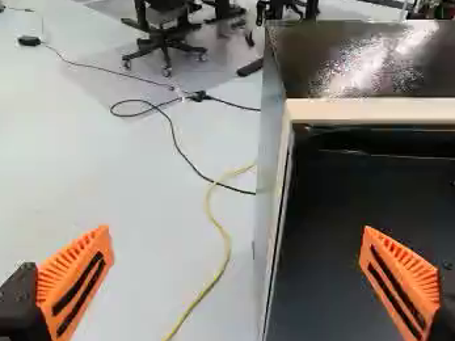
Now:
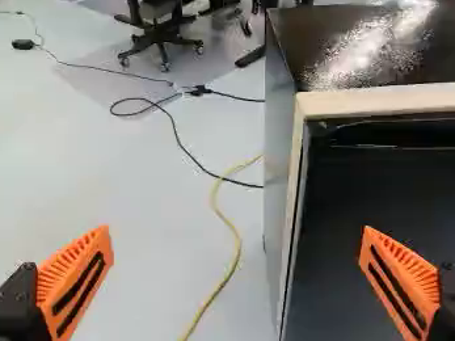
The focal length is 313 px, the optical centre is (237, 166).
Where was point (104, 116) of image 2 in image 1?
[105, 115]
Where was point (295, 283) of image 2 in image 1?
[278, 285]
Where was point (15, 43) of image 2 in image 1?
[21, 40]
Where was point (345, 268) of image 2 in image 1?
[325, 273]
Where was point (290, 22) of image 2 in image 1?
[290, 34]
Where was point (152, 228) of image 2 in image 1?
[144, 228]
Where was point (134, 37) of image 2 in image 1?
[139, 40]
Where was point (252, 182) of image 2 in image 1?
[245, 189]
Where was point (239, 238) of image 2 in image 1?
[229, 242]
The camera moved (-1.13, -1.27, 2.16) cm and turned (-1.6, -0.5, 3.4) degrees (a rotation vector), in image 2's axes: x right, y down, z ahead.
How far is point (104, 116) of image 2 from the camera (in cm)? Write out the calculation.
Match in image 1: (105, 115)
Lens distortion: small
Without the rotation = (105, 115) rotated by (1.6, 0.5, -3.4) degrees = (105, 114)
Parallax in y = 114 − 116 = -2 px, too small to triangulate
Depth by eye ≈ 184.8 cm
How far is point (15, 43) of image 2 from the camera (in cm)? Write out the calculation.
Match in image 1: (21, 40)
Lens distortion: small
Without the rotation = (21, 40) rotated by (1.6, 0.5, -3.4) degrees = (15, 44)
Parallax in y = 44 − 43 = 1 px, too small to triangulate
Depth by eye ≈ 277.9 cm
